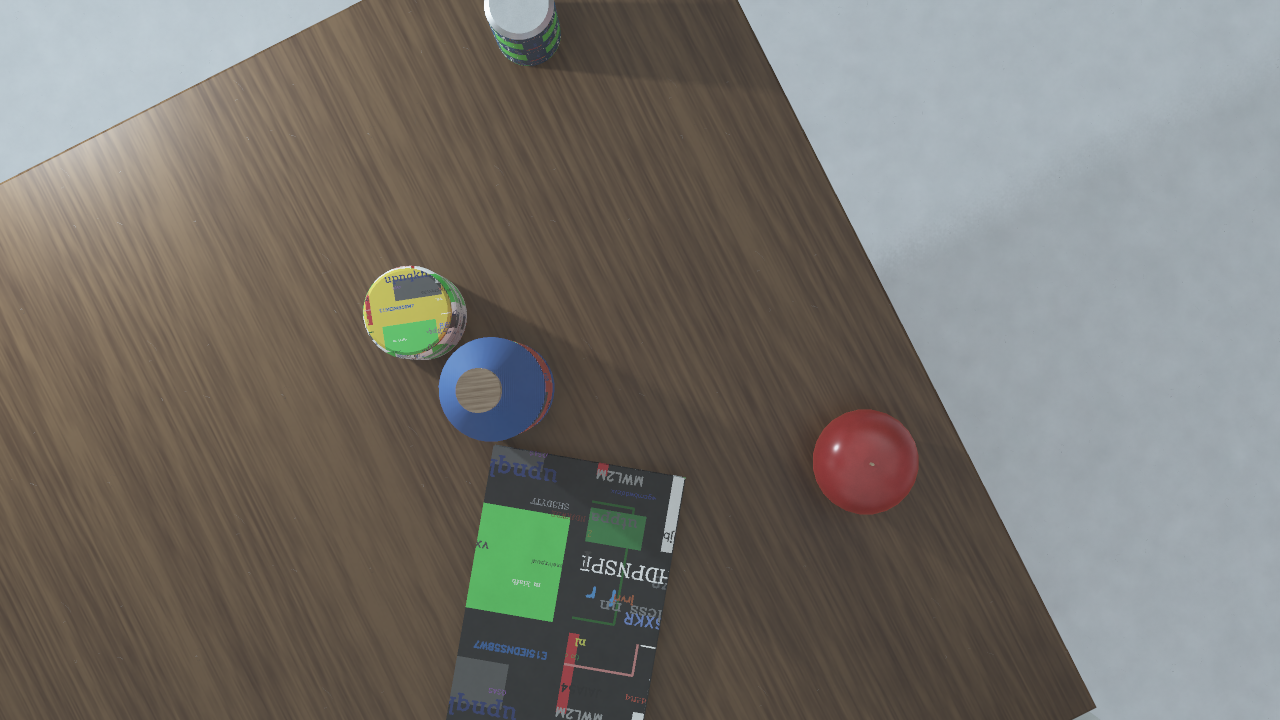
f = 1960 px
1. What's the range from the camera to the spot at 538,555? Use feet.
5.2 ft
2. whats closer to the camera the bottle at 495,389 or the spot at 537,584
The bottle at 495,389
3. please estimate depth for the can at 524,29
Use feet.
4.8 ft
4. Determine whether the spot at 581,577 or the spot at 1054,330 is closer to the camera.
The spot at 581,577
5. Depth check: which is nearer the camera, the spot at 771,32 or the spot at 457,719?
The spot at 457,719
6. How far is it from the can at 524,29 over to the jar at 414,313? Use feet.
0.8 ft
